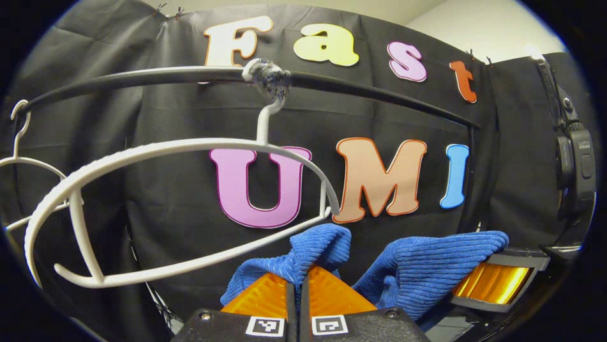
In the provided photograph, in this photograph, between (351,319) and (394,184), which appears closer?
(351,319)

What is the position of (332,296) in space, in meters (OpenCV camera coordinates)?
(0.016, 0.075, 0.089)

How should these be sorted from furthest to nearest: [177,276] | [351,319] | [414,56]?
1. [414,56]
2. [177,276]
3. [351,319]

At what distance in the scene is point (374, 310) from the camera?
0.064m

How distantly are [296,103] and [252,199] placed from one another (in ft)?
1.146

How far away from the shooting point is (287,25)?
1.788 feet

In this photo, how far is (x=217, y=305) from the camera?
553 millimetres

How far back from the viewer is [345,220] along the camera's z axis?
0.608 meters

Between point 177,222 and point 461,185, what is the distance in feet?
3.400

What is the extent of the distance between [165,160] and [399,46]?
0.975 m

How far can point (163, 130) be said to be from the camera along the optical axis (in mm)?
530

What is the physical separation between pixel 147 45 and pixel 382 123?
939 mm

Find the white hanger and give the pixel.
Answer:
(168, 205)

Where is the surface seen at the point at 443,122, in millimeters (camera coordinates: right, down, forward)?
(534, -207, 624)

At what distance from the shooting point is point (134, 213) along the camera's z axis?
505mm

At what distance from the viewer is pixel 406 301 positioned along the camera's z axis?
0.092 metres

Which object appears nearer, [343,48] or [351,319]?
[351,319]

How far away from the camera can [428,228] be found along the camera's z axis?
25.24 inches
